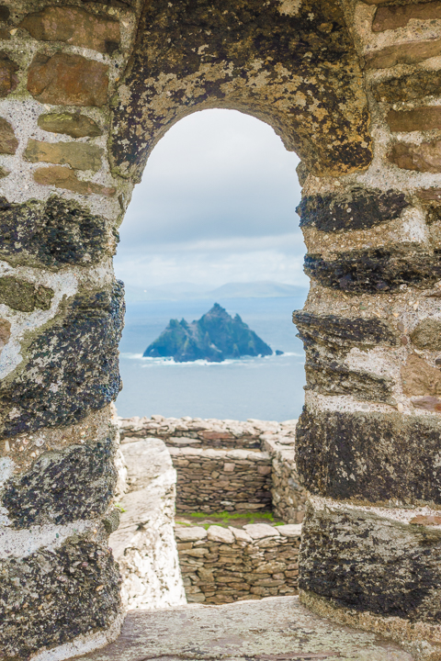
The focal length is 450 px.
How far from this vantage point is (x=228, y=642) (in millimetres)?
1378

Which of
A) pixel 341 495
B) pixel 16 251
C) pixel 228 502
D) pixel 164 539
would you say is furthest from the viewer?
pixel 228 502

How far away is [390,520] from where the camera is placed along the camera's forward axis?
1391 mm

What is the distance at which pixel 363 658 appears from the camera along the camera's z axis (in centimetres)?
129

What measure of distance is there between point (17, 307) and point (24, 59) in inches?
25.1

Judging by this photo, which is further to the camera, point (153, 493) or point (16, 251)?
point (153, 493)

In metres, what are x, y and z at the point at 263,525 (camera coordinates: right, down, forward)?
(0.54, 2.47, 5.67)

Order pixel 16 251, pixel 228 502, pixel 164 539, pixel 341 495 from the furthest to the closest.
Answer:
pixel 228 502
pixel 164 539
pixel 341 495
pixel 16 251

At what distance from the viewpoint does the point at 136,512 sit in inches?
153

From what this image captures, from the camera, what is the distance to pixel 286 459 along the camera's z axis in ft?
21.2

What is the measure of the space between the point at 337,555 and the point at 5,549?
3.27ft

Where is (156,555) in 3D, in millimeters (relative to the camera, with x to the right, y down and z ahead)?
(-515, 1820, 3613)

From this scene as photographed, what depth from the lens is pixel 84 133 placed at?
1.23 m

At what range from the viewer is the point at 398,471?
1368 mm

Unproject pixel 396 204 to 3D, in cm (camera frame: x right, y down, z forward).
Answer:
(53, -38, 136)

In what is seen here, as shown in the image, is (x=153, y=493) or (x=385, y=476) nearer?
(x=385, y=476)

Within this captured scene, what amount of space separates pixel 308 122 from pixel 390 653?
1.61 meters

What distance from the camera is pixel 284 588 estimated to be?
17.3 ft

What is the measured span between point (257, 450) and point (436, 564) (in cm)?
654

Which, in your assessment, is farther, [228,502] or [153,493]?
[228,502]

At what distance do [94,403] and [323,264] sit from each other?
0.84 m

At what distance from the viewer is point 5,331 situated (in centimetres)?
120

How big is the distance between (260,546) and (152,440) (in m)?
2.05
